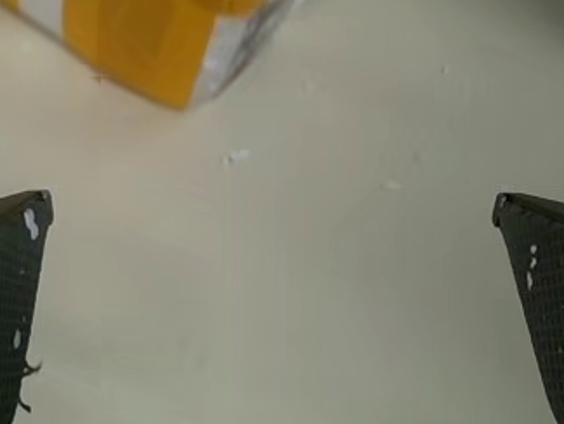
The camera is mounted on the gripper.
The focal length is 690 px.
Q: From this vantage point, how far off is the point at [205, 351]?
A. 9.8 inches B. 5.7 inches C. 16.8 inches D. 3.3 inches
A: A
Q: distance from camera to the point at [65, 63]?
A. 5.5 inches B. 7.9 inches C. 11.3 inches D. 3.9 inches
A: C
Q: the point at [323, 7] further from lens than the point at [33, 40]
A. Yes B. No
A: A
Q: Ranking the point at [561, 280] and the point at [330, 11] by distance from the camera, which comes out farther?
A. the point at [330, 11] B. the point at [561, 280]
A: A
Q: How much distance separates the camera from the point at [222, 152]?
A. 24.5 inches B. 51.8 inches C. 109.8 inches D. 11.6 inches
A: D
